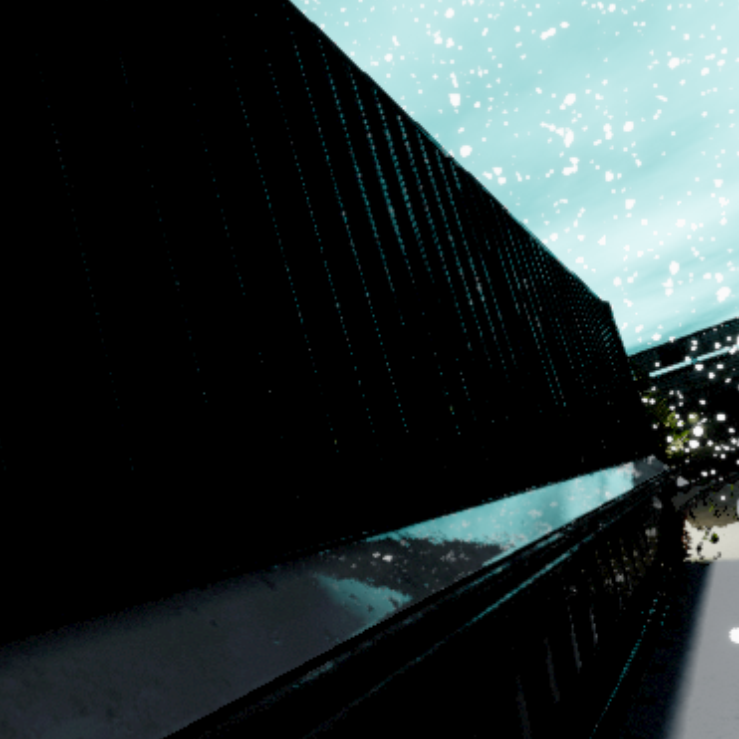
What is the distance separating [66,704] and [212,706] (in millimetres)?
251

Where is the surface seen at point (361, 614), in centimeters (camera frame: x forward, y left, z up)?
(155, 2, -62)

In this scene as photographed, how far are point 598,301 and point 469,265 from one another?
19.5 ft

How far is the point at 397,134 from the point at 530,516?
2.28 meters

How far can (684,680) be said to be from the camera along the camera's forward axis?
4558 mm

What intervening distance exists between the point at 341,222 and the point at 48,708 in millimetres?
2200

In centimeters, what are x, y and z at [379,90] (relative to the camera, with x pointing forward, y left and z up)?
(382, -4, 153)

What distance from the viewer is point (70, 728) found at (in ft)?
2.83

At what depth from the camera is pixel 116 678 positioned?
0.98 meters

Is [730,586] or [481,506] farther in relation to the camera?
[730,586]

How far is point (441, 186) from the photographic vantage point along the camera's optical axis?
433cm

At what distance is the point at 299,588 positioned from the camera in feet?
4.92

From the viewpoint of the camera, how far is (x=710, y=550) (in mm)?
10091

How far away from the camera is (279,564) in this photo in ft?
5.06

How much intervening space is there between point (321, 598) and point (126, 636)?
21.7 inches

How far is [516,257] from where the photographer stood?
557 cm

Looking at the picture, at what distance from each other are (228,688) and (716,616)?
6.54 metres

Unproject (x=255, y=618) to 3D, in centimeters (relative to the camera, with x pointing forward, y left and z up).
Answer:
(131, 25, -54)

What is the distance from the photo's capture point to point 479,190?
5187 millimetres
